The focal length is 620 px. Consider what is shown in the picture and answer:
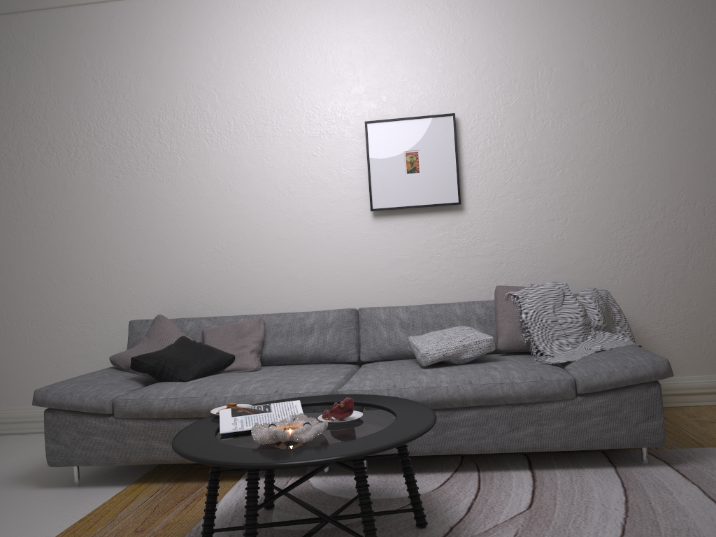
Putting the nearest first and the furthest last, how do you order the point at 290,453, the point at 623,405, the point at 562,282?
the point at 290,453 < the point at 623,405 < the point at 562,282

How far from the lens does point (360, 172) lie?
13.2 ft

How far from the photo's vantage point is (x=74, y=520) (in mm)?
2664

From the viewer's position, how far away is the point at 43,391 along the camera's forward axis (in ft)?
10.1

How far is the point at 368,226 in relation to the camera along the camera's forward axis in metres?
4.03

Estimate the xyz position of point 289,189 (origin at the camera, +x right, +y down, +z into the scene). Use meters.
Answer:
(-0.61, -0.52, 4.09)

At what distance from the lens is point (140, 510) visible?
2704mm

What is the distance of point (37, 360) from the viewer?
4305mm

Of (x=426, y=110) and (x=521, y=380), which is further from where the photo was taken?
(x=426, y=110)

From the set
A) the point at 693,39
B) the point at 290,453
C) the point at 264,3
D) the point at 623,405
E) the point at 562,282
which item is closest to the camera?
the point at 290,453

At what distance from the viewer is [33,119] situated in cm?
428

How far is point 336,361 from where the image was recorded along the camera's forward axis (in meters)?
3.69

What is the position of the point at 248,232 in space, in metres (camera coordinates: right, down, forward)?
(-0.89, -0.24, 4.12)

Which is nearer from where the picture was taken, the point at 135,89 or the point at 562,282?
the point at 562,282

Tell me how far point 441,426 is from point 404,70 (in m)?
2.31

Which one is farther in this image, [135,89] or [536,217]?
[135,89]

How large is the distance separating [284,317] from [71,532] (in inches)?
63.6

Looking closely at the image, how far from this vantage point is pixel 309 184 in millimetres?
4071

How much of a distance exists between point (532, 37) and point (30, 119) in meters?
3.43

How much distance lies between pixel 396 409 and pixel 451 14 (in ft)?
8.89

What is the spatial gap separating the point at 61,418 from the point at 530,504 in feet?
7.41

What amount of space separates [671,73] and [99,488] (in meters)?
3.98

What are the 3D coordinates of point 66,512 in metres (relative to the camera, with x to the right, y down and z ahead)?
(-1.41, 1.09, 2.76)
